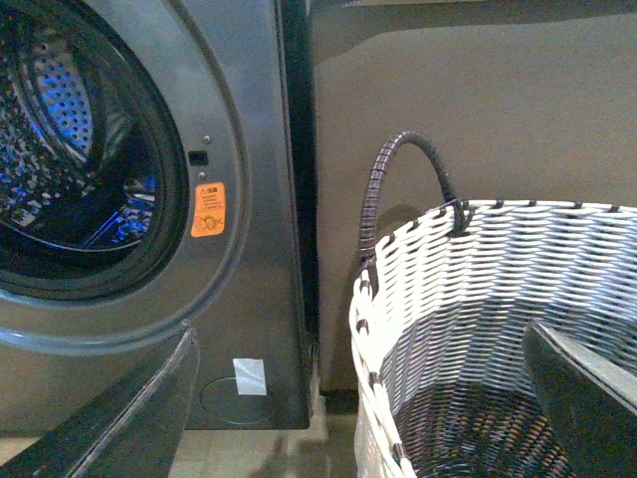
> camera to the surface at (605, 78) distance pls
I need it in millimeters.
Roughly 351 millimeters.
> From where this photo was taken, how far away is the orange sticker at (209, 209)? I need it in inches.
Roughly 16.4 inches.
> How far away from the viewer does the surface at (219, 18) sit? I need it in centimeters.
Roughly 32.1 centimeters.
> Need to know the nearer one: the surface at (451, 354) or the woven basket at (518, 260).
The woven basket at (518, 260).
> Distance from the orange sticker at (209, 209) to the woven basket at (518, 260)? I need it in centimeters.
Roughly 32.5 centimeters.
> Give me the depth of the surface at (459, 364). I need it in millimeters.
Roughly 484 millimeters.
